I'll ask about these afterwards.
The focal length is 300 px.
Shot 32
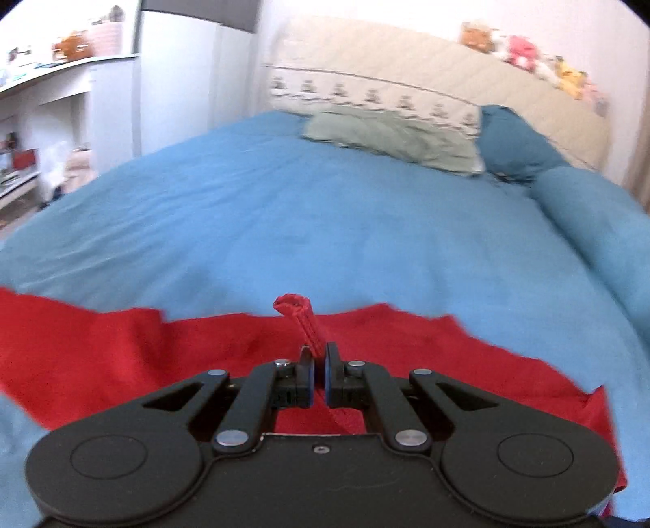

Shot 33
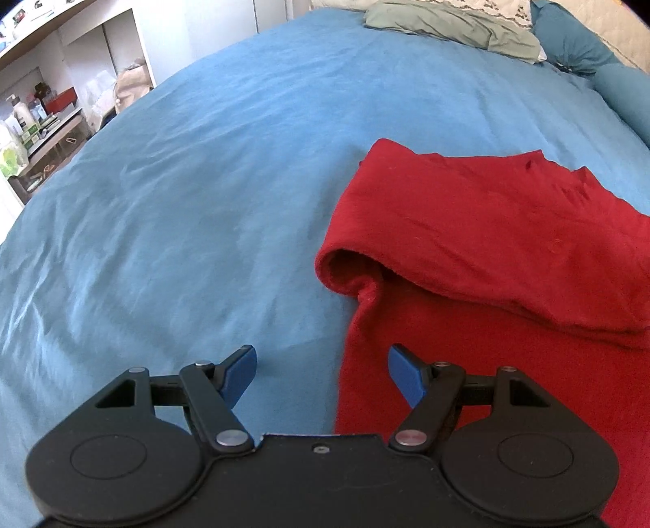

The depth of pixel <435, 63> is 469 millimetres.
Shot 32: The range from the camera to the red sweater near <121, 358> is 218 millimetres.
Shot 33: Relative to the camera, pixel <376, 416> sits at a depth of 139 millimetres.
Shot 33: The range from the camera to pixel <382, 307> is 166 millimetres.
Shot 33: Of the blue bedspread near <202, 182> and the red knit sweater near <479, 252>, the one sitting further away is the blue bedspread.
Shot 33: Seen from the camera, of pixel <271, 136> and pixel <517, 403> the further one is pixel <271, 136>.
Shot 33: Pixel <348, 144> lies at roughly 273 millimetres from the camera.
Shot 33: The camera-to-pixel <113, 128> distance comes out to 312 millimetres.
